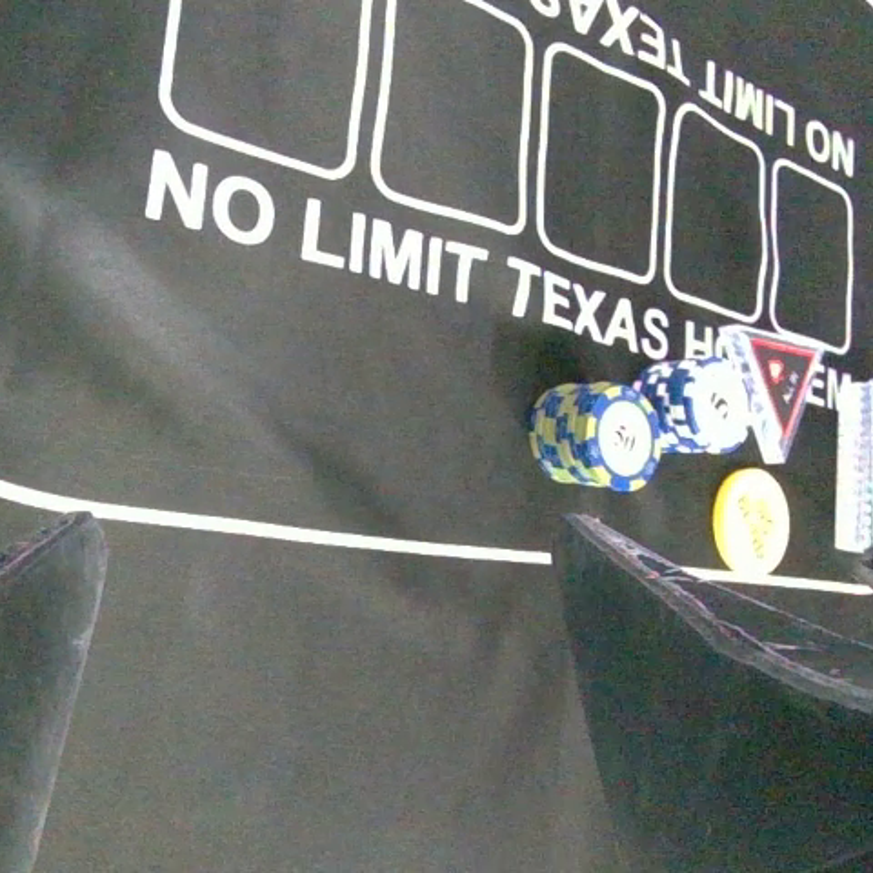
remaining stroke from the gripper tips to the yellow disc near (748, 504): 0.13 meters
